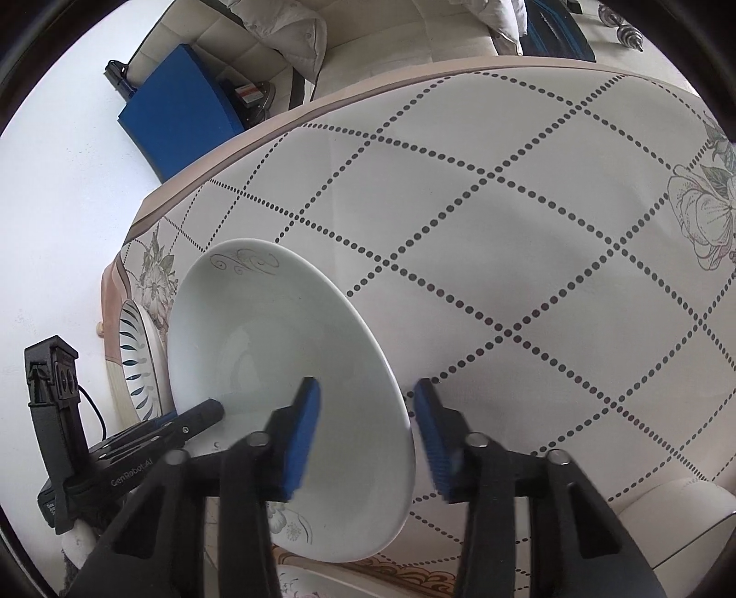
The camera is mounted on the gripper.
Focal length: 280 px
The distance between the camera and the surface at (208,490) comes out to 64mm.
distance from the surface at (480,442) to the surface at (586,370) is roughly 62mm
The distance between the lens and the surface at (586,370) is 91mm.
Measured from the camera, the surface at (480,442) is 75mm away.
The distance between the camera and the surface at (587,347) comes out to 90mm.
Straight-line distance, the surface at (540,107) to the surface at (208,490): 198mm.
